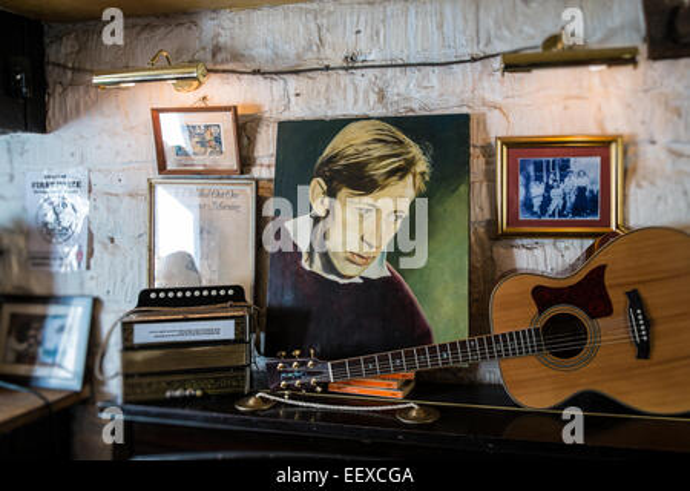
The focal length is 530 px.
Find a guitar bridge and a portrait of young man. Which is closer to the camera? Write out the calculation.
Guitar bridge: at (638, 324), depth ≈ 106.2 cm
Portrait of young man: at (368, 235), depth ≈ 128.0 cm
Comparison: 106.2 < 128.0
Answer: guitar bridge
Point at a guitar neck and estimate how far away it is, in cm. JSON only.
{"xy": [440, 355], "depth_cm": 112.0}
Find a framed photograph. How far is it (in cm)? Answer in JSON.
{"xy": [560, 184], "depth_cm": 122.4}
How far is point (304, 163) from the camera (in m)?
1.332
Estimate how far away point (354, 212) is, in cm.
129.1
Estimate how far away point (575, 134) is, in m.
1.223
